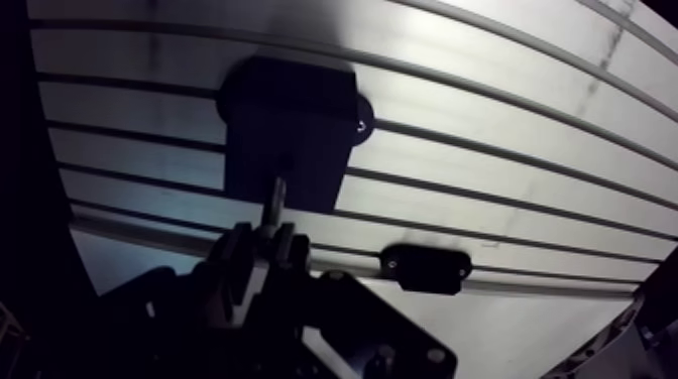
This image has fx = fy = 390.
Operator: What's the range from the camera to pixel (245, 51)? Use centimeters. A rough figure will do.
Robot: 25 centimeters.
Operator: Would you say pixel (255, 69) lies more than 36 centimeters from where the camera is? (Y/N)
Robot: N
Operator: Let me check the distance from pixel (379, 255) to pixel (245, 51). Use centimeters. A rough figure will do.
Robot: That's roughly 24 centimeters.
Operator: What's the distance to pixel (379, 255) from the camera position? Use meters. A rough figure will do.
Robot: Estimated at 0.40 meters.
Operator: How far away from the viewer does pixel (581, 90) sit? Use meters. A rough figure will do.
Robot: 0.26 meters or so.
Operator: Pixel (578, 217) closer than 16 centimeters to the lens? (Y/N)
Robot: N
